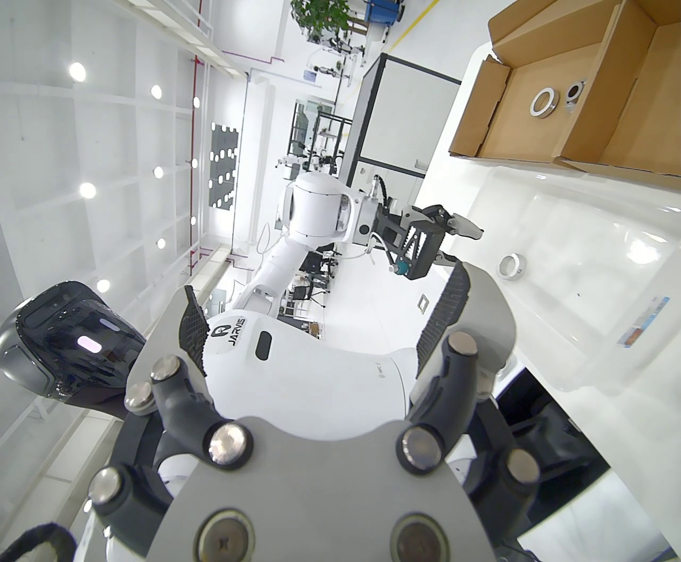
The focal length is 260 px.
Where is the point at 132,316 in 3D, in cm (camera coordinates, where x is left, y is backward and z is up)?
(355.8, -463.7, -78.6)

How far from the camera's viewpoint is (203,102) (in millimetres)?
5303

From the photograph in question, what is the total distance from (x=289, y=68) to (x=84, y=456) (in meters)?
7.391

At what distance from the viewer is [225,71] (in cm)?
515.6

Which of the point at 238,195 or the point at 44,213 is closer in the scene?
the point at 44,213

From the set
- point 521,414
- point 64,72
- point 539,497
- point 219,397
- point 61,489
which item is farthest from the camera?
point 61,489

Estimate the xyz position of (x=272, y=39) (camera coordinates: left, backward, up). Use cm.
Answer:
(104.0, -477.1, 459.3)

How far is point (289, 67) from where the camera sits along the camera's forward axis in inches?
197.73

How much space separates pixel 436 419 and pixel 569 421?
94.4cm

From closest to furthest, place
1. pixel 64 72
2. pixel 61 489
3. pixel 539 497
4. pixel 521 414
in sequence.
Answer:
1. pixel 539 497
2. pixel 521 414
3. pixel 64 72
4. pixel 61 489

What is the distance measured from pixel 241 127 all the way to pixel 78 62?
3.010 meters

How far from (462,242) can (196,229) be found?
267.70 inches

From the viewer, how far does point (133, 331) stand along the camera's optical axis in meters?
0.492

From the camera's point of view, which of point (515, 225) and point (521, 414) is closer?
point (515, 225)

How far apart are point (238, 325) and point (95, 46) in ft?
15.935

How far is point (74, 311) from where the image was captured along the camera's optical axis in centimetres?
42.1

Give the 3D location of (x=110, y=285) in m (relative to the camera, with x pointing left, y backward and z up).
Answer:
(3.586, -4.190, -0.199)

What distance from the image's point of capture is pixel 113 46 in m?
3.224

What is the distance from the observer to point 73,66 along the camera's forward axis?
2.803 m

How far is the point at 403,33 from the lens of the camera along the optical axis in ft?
11.119

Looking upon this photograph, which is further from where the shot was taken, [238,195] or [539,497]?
[238,195]

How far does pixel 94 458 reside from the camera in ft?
10.975

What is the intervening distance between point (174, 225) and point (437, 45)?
557.5cm
